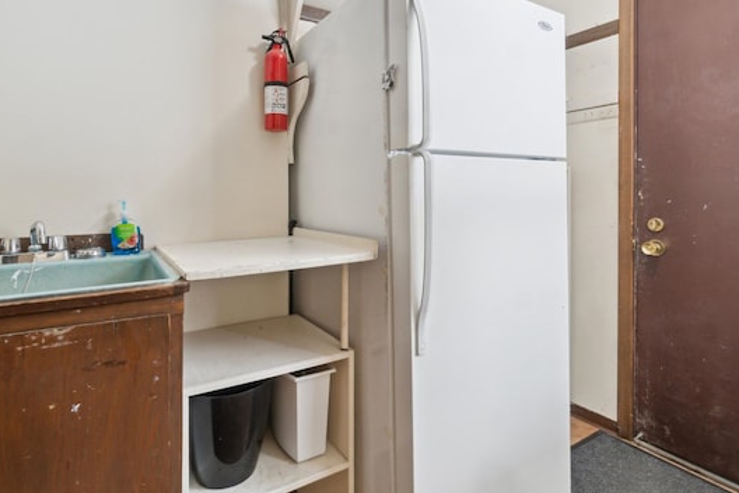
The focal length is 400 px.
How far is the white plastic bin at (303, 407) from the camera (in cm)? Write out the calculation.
Endpoints: (309, 368), (297, 462)
True size ≈ 31.7 cm
Apparent size = √((309 - 297)² + (462 - 368)²) = 95 px
Distance = focal length × true size / apparent size = 400 × 31.7 / 95 = 133.5 cm
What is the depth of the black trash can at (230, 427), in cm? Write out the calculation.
Endpoints: (230, 387), (230, 487)
True size ≈ 30.4 cm
Apparent size = 487 - 387 = 100 px
Distance = focal length × true size / apparent size = 400 × 30.4 / 100 = 121.6 cm
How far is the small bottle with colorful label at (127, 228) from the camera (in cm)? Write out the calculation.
Endpoints: (123, 200), (123, 254)
True size ≈ 18.4 cm
Apparent size = 254 - 200 = 54 px
Distance = focal length × true size / apparent size = 400 × 18.4 / 54 = 136.3 cm
